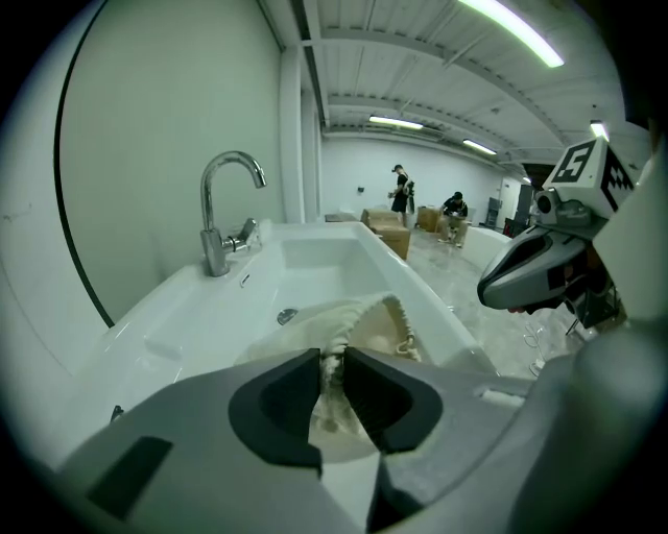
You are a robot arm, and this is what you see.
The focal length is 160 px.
What's the camera depth reading for the point at (452, 141)?
A. 302 centimeters B. 165 centimeters
A
What's the camera depth reading for the point at (373, 128)?
A. 150 centimeters B. 33 centimeters C. 71 centimeters D. 317 centimeters
D
Tell me how far it is between the point at (373, 128) and the point at (214, 168).
A. 700 centimeters B. 466 centimeters
B
60 centimeters: is the point at (188, 276) farther than that from the camera?
A. No B. Yes
A
What's the depth of the point at (334, 170) in this frame?
A. 370 centimeters B. 210 centimeters C. 653 centimeters D. 119 centimeters
A
For the log: distance between the point at (225, 165) and the point at (247, 141)?
A. 12 centimeters B. 30 centimeters C. 19 centimeters
B
How far away does the point at (247, 141) sit from the point where this was shot?
A. 17 centimeters B. 9 centimeters C. 34 centimeters D. 68 centimeters
D
Estimate, in the real 3D scene, the distance from the point at (188, 276) to the point at (334, 170).
A. 431 centimeters B. 936 centimeters C. 199 centimeters
A
